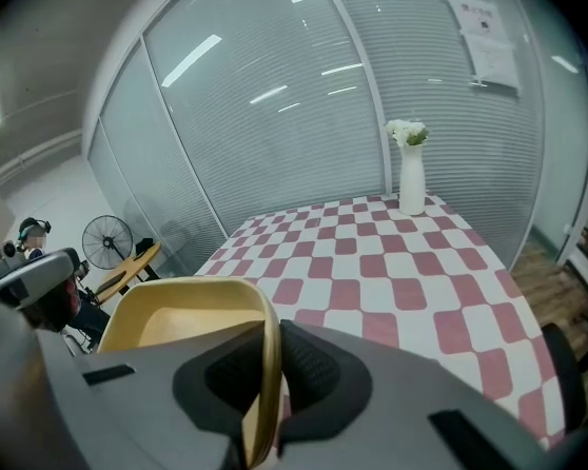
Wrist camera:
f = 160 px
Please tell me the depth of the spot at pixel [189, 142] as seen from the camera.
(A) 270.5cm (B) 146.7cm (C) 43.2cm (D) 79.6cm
(D) 79.6cm
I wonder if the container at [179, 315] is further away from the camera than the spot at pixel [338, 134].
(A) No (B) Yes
(A) No
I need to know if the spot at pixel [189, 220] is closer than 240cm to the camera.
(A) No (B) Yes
(B) Yes
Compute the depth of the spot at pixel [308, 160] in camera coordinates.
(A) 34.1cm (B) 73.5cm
(B) 73.5cm
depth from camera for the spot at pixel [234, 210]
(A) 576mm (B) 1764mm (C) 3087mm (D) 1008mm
(D) 1008mm
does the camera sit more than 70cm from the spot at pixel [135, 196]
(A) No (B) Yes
(B) Yes
